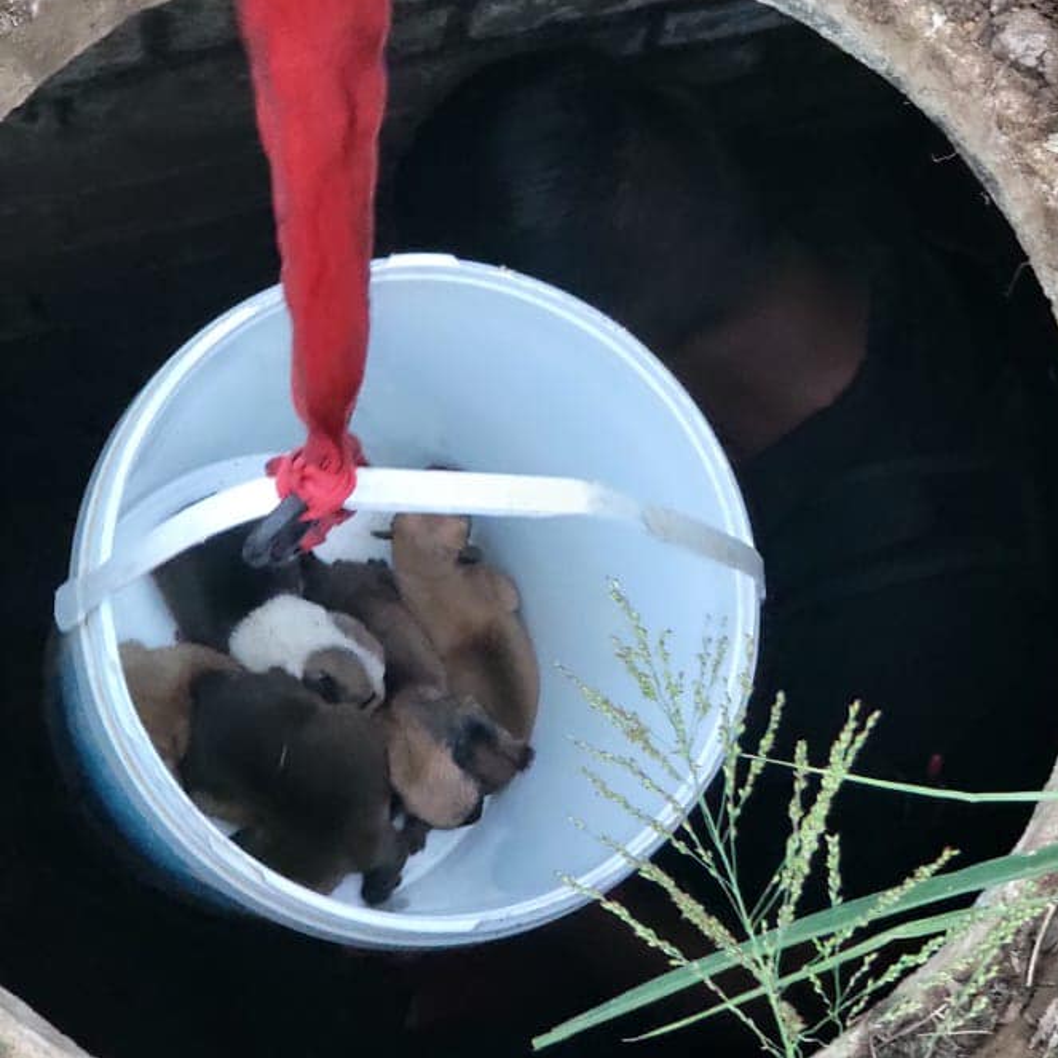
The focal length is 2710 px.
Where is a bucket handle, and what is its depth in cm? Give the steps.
Location: (396, 503)
Opposite edges: (59, 588), (752, 546)
Span in the image = √((752 - 59)² + (588 - 546)²) = 694 px
Real span ≈ 28.9 cm
Depth = focal length × real span / span in the image = 2710 × 28.9 / 694 = 112.9 cm
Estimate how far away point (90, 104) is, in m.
1.435
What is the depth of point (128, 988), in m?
1.445
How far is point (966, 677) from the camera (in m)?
1.557
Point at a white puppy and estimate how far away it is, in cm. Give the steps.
Location: (311, 650)
Opposite edges: (241, 621), (383, 677)
Span in the image = √((383 - 241)² + (677 - 621)²) = 153 px
Real span ≈ 7.4 cm
Depth = focal length × real span / span in the image = 2710 × 7.4 / 153 = 131.1 cm
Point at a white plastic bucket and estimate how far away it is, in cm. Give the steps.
Location: (530, 521)
Opposite edges: (58, 607), (757, 564)
Span in the image = √((757 - 58)² + (607 - 564)²) = 700 px
Real span ≈ 34.5 cm
Depth = focal length × real span / span in the image = 2710 × 34.5 / 700 = 133.6 cm
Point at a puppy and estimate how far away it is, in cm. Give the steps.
Location: (422, 702)
Opposite edges: (343, 564), (479, 816)
Span in the image = √((479 - 343)² + (816 - 564)²) = 286 px
Real span ≈ 14.2 cm
Depth = focal length × real span / span in the image = 2710 × 14.2 / 286 = 134.6 cm
